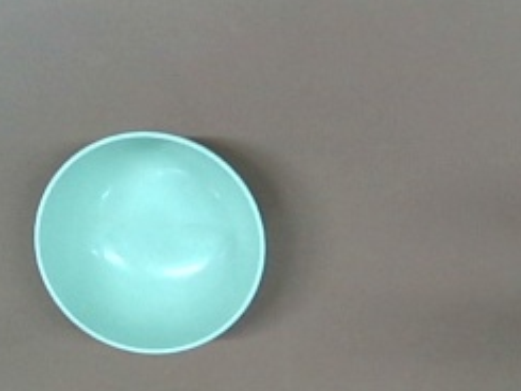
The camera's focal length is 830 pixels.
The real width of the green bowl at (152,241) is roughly 137 mm.
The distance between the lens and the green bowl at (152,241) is 532 mm.
